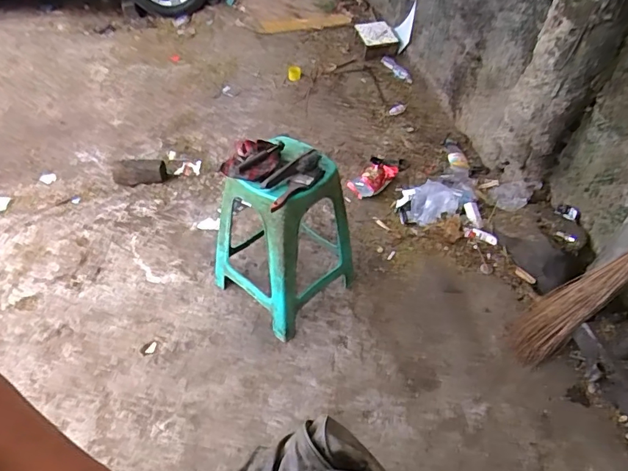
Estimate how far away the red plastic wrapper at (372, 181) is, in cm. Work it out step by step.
Opposite edges: (356, 197), (397, 167)
Actual size ≈ 20.8 cm
Size in pixels = sqrt((397 - 356)^2 + (197 - 167)^2) = 51 px
Focal length ≈ 480 px
Depth = focal length * actual size / size in pixels = 480 * 20.8 / 51 = 195.8 cm
